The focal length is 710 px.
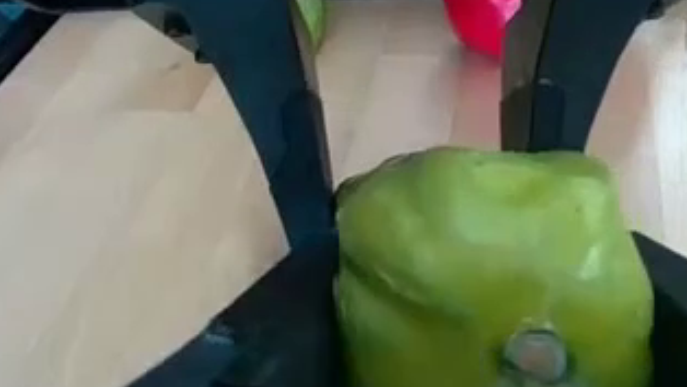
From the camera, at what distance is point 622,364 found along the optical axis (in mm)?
81

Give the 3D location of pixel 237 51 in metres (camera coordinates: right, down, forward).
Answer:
(-0.020, -0.027, 0.136)

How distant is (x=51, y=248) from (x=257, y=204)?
9.7 centimetres

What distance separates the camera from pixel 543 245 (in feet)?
0.264

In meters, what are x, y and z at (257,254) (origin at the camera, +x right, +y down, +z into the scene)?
(-0.036, 0.026, 0.315)

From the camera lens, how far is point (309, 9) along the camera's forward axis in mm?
393

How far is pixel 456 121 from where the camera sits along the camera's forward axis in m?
0.349

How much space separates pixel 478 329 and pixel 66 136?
36.7cm

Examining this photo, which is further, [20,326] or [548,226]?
[20,326]

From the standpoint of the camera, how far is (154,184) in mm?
361

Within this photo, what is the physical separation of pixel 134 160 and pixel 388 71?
141mm

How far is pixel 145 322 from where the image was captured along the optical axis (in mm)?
302

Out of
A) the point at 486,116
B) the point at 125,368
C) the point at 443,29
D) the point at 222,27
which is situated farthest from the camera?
the point at 443,29

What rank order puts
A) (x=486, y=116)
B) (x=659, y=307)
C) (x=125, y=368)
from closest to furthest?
(x=659, y=307)
(x=125, y=368)
(x=486, y=116)

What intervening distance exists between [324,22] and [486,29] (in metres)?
0.111

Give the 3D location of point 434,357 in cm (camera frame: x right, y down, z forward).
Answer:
(1.1, 1.9, 8.3)

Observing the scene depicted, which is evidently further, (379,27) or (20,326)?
(379,27)

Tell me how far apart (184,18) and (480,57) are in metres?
0.269

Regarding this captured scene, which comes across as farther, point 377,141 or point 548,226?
point 377,141

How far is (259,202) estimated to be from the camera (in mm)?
337

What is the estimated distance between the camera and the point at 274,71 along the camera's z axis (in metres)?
0.138

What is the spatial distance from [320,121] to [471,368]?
76 millimetres

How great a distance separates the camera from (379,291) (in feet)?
0.281
